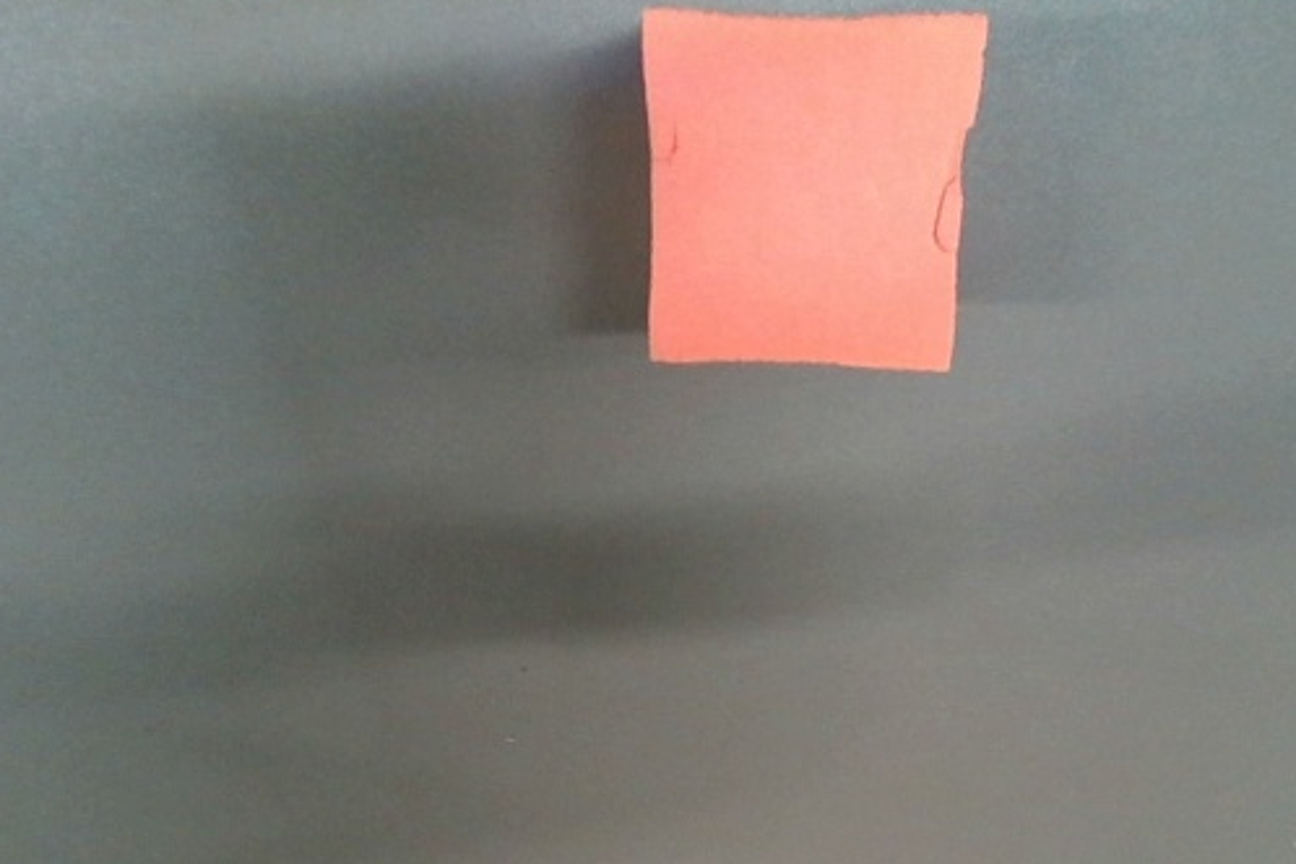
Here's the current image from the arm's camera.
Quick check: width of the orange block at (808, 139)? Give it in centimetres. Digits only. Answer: 5.9
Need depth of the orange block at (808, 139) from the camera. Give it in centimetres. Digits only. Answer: 19.1
